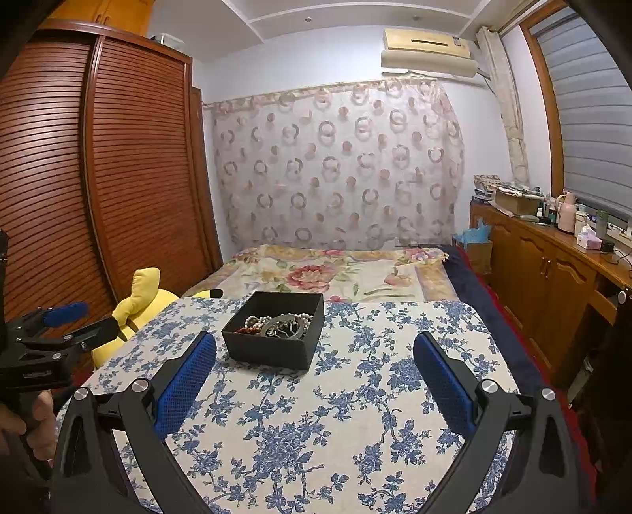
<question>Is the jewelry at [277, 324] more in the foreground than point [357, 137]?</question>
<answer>Yes.</answer>
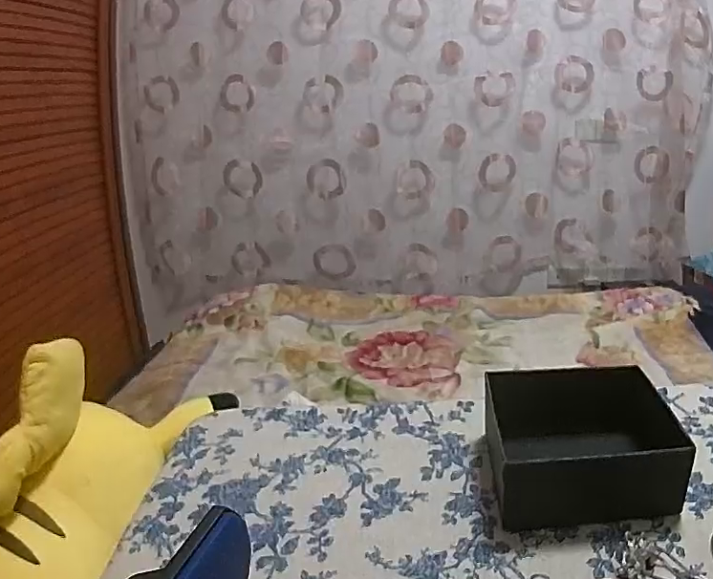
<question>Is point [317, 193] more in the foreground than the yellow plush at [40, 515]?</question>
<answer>No.</answer>
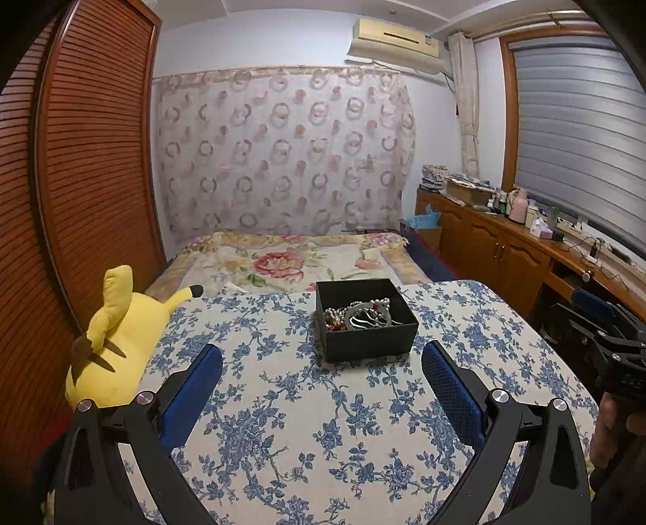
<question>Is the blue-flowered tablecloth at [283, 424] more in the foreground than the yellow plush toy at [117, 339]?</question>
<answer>Yes.</answer>
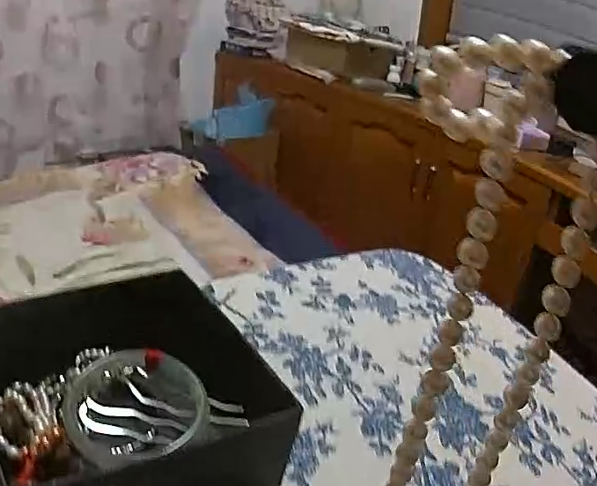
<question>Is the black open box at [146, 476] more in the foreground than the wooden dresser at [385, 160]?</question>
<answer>Yes.</answer>
